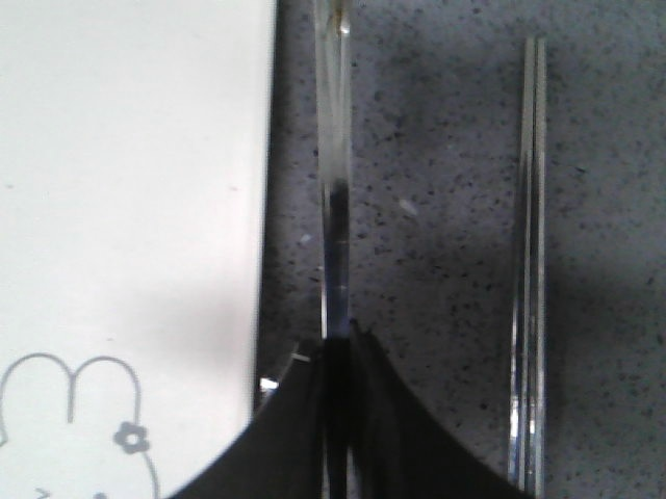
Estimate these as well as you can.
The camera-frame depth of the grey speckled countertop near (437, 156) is 18.0 centimetres.
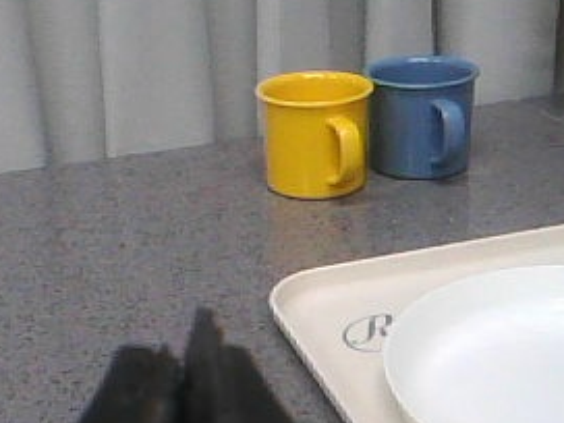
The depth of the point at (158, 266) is 58.6 centimetres.
